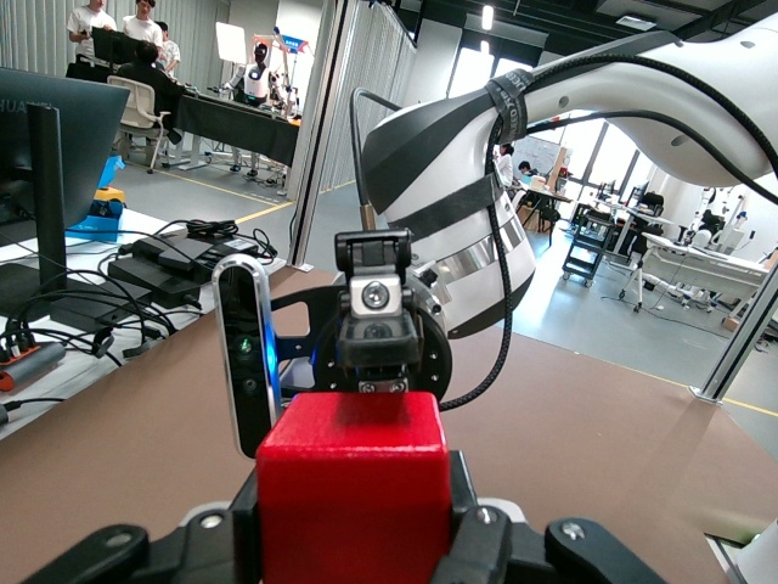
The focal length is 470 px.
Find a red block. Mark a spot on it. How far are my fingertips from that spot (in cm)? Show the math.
Where the fingertips would meet: at (363, 475), depth ≈ 16.4 cm
Red block: at (355, 499), depth ≈ 11.6 cm
Ahead = object depth − fingertip depth = 11.6 − 16.4 = -4.8 cm
Right of the fingertips ≈ 0.1 cm
Down from the fingertips ≈ -1.2 cm
Total distance = √(ahead² + right² + down²) = √((-4.8)² + 0.1² + (-1.2)²) = 4.9 cm
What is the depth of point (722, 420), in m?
1.144
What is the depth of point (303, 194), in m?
1.304
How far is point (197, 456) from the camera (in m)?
0.604
